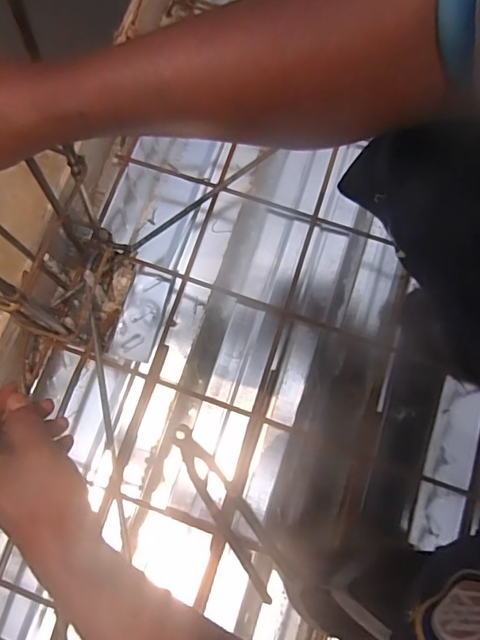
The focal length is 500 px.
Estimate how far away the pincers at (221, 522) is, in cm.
64.2
